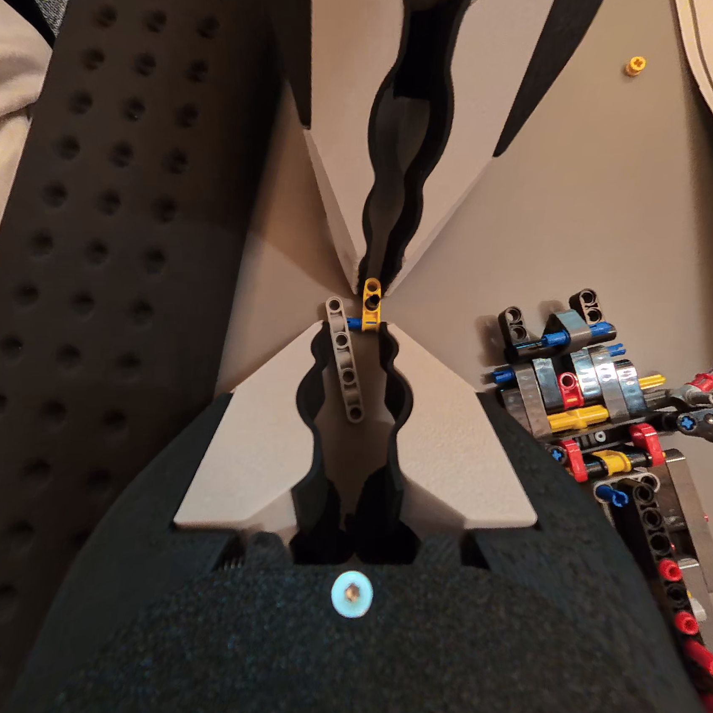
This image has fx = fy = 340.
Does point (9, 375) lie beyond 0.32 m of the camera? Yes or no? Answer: no
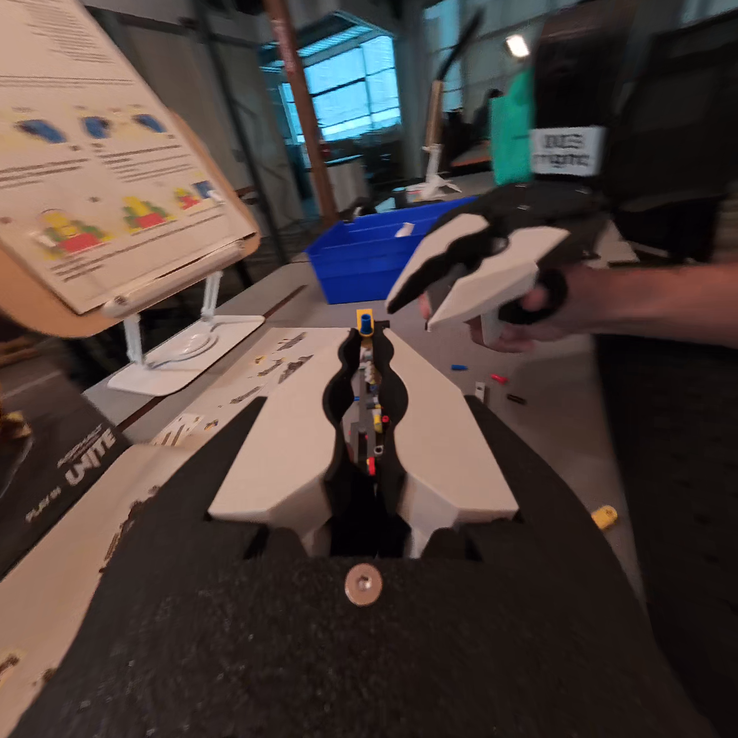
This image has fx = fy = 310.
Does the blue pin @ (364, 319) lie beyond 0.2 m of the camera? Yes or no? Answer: no
